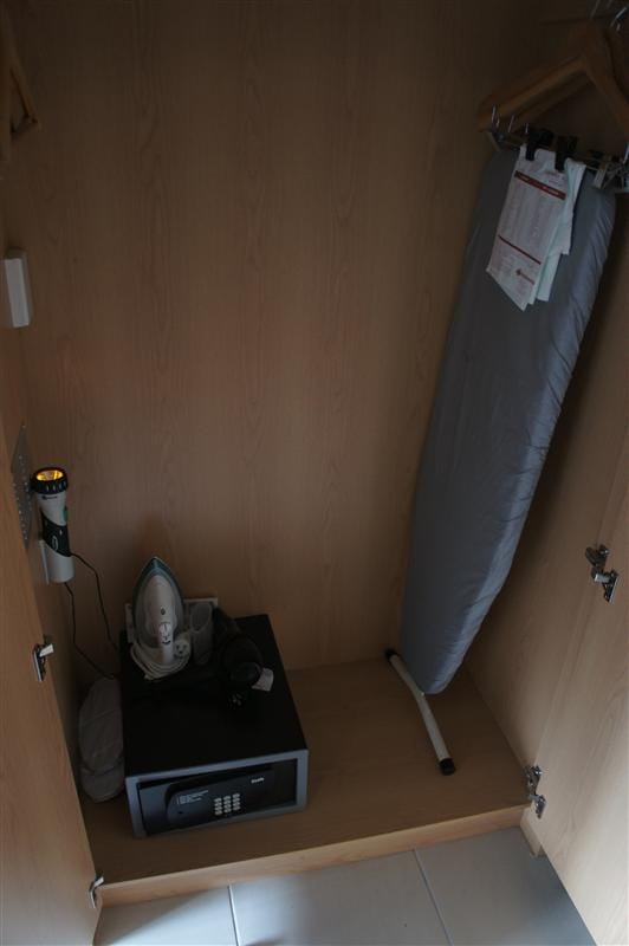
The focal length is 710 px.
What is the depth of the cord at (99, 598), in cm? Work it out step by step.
Endpoints: (75, 552), (116, 651)
Actual span ≈ 23.2 cm
Span in pixels = √((116 − 75)² + (651 − 552)²) = 107 px
Depth = focal length × actual span / span in pixels = 710 × 23.2 / 107 = 153.9 cm
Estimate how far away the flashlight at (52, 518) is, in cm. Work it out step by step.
Endpoints: (48, 467), (56, 584)
Actual span ≈ 22.4 cm
Span in pixels = √((56 − 48)² + (584 − 467)²) = 117 px
Depth = focal length × actual span / span in pixels = 710 × 22.4 / 117 = 135.9 cm
